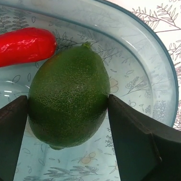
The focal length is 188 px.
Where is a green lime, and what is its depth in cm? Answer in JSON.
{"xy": [69, 95], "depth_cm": 12.6}
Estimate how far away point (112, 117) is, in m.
0.133
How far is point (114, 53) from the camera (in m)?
0.186
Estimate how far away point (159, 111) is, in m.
0.216
